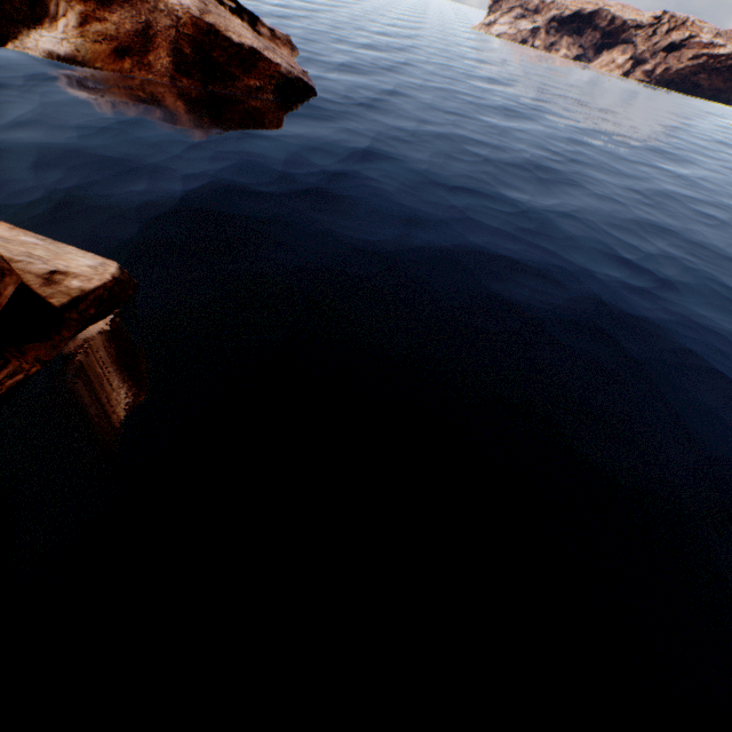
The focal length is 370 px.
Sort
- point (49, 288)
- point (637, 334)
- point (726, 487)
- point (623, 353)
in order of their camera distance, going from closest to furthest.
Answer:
point (49, 288)
point (726, 487)
point (623, 353)
point (637, 334)

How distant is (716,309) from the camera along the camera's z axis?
62.6 ft

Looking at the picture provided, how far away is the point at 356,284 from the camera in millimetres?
14547

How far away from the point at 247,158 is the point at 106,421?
686 inches

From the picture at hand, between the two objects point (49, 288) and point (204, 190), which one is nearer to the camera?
point (49, 288)

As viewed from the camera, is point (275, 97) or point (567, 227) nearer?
point (567, 227)

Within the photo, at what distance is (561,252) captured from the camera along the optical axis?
65.9 feet

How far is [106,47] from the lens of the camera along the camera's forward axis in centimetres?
2544

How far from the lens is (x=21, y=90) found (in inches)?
822

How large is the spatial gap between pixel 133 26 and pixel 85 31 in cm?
311

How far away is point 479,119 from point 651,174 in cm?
1768

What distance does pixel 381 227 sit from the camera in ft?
59.6

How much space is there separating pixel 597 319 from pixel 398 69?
49.7m

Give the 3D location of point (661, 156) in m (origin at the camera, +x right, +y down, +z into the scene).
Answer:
(34.71, -24.64, 42.97)

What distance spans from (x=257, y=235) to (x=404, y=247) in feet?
21.6

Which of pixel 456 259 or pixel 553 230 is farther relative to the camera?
pixel 553 230

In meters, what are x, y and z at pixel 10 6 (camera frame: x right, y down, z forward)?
(-23.56, -23.86, 24.28)

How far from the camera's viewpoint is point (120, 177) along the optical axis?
16.5m

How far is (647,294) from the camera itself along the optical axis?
61.3ft

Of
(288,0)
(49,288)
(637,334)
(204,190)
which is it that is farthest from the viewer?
(288,0)

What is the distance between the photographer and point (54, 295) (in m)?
7.86

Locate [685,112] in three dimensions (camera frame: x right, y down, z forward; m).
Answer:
(69.27, -54.90, 79.31)

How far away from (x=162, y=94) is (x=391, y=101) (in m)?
21.1
